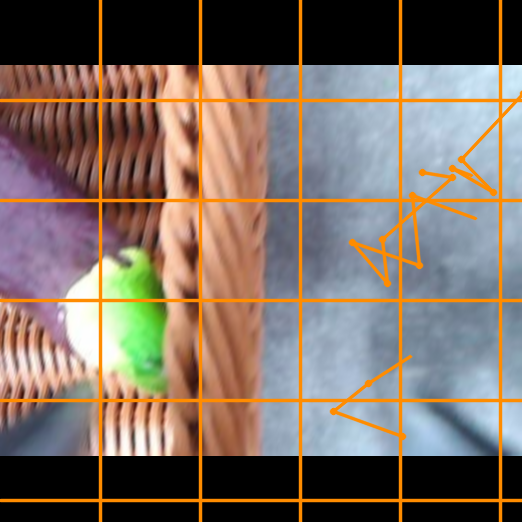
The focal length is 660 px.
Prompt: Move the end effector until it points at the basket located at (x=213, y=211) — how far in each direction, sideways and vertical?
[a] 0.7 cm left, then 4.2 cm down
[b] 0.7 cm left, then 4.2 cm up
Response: [b]

